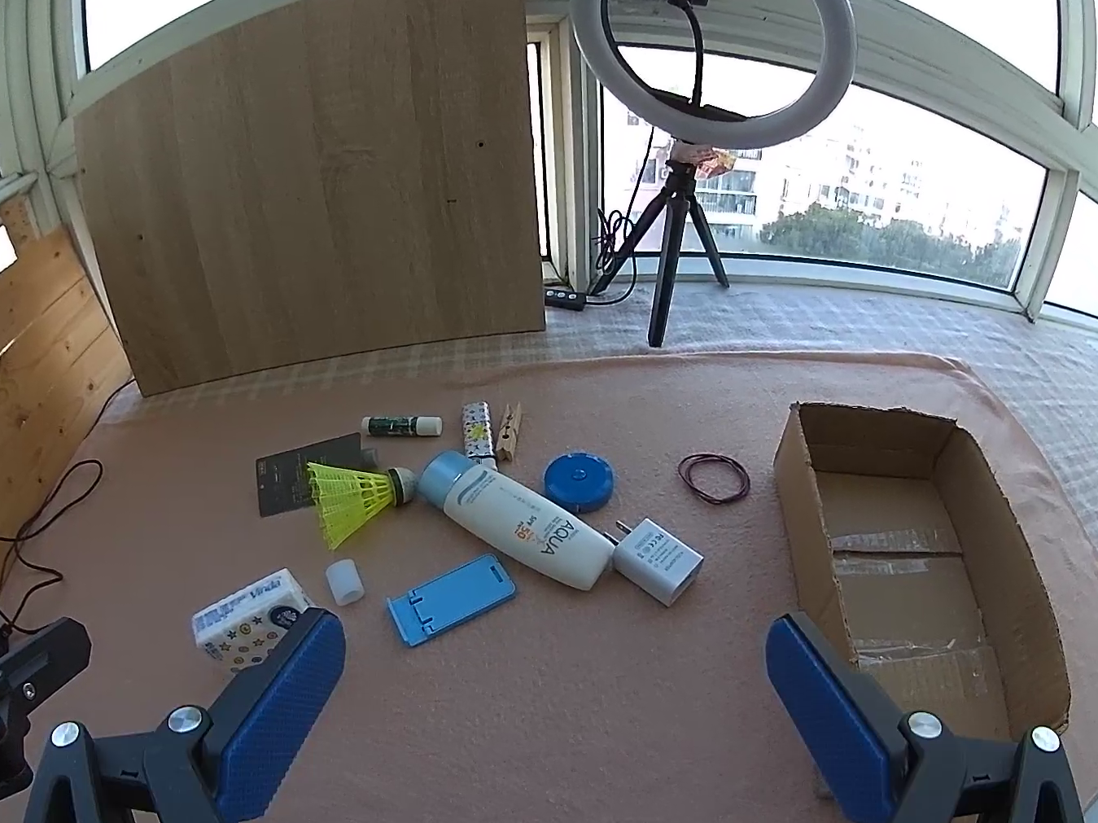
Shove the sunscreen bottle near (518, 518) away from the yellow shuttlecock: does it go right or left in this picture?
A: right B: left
A: right

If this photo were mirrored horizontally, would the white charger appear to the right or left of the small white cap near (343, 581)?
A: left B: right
A: left

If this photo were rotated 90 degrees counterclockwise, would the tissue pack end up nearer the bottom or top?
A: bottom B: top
A: bottom

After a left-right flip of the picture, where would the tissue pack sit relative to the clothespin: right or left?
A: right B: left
A: right

